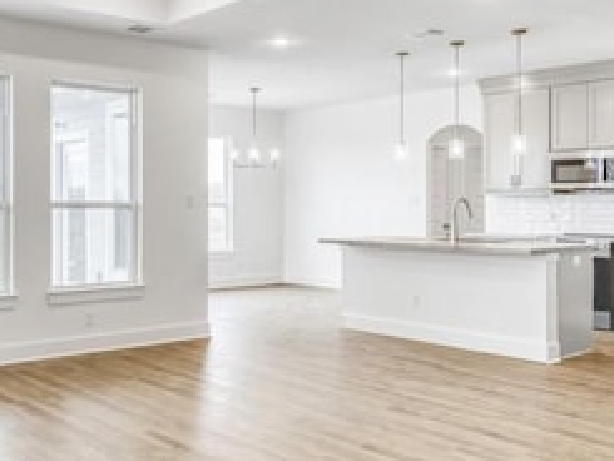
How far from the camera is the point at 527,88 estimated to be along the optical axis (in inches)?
360

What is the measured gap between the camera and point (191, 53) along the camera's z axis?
720 centimetres

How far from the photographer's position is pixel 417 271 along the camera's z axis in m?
7.43

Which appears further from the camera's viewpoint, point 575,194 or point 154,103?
point 575,194

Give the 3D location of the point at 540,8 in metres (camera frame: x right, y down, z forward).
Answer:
(1.77, -1.75, 6.27)

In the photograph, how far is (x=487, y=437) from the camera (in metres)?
4.41

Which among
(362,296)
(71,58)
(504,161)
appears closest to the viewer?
(71,58)

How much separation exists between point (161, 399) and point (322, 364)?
163 centimetres

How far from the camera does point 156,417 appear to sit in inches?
179

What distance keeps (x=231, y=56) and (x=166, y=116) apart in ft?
3.94

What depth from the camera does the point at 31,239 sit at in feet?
19.8

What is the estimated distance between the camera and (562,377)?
6.03 metres

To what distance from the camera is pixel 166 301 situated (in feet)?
23.2

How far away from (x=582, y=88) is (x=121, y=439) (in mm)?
6663

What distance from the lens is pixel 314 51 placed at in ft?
25.2

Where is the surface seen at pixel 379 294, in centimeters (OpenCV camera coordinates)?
(67, 63, 779)

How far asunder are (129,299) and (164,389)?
172 cm

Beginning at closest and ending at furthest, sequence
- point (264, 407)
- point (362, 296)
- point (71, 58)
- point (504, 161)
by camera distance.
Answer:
point (264, 407), point (71, 58), point (362, 296), point (504, 161)

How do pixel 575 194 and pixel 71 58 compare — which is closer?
pixel 71 58

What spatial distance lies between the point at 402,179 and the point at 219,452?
24.4ft

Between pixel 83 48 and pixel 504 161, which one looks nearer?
pixel 83 48

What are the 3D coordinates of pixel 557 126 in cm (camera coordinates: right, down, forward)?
(270, -117, 894)

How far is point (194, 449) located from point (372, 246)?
4.05 m
